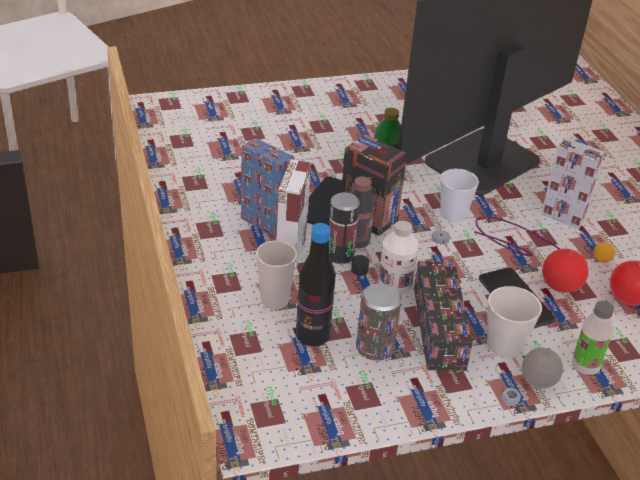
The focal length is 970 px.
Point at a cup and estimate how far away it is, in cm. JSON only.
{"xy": [456, 193], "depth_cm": 189.6}
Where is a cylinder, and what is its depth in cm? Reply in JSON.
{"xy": [360, 265], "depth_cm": 179.0}
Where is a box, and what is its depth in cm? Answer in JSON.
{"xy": [294, 205], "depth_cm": 171.6}
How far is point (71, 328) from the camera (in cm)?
295.2
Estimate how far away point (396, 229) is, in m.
1.709
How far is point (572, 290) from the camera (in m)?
1.773
